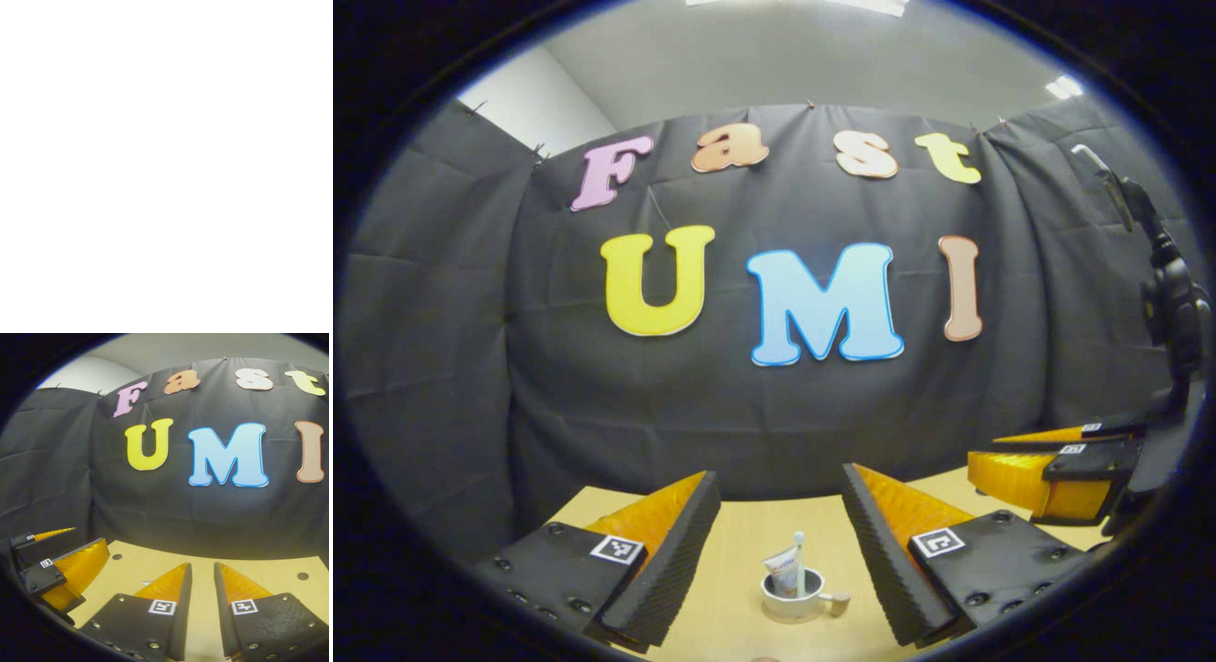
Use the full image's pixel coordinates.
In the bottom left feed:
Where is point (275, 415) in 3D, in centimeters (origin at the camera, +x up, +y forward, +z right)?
(41.5, 39.3, 43.3)

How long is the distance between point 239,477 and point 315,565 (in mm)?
582

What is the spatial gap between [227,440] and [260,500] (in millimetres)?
319

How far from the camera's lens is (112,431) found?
88.4cm

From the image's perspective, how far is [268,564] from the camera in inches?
17.43

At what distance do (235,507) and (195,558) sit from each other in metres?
0.33

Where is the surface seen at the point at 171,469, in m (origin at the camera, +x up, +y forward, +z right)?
(0.151, 0.689, 0.030)

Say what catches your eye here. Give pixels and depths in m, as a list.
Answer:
- bench (268, 579): 0.359 m

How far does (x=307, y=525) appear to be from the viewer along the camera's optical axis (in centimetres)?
41.0

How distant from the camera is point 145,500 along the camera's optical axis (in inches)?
31.55

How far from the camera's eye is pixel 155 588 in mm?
93

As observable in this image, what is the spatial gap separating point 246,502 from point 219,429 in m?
0.38

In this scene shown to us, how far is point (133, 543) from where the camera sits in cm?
93.8

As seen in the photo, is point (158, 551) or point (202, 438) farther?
point (158, 551)

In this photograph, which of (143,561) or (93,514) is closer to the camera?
(143,561)

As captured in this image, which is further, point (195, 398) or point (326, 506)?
point (195, 398)

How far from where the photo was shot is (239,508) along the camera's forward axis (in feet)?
1.80

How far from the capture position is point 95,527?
1.14 m
